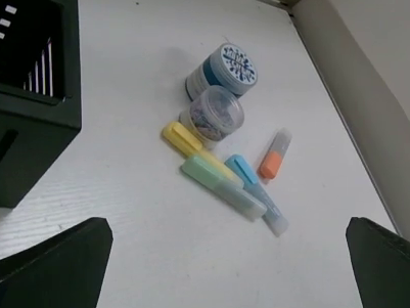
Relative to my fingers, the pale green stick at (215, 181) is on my left.
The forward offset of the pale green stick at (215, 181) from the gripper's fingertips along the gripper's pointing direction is 207 mm.
